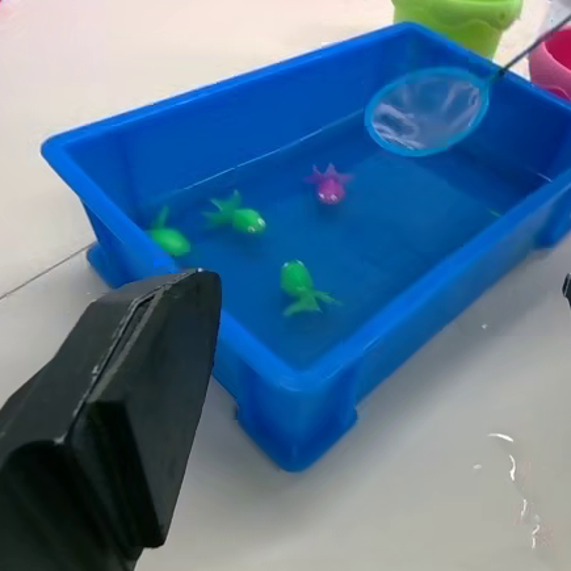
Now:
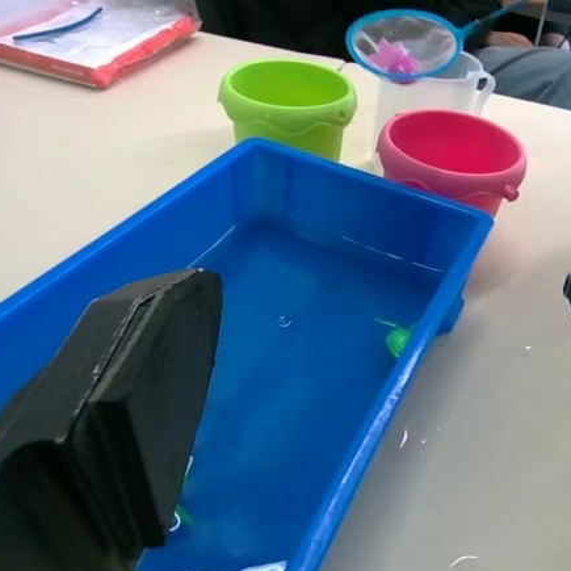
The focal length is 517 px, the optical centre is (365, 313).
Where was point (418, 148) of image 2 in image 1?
out of view
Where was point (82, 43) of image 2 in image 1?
out of view
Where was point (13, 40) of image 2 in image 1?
out of view
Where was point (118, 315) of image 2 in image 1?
on the gripper
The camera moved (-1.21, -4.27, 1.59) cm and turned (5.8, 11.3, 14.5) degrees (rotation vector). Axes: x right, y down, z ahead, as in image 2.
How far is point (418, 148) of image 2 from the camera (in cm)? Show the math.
Match in image 1: out of view, so can't triangulate
Depth by eye: about 42.9 cm
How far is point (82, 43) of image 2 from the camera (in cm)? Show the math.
Match in image 1: out of view, so can't triangulate
Depth by eye: about 65.1 cm
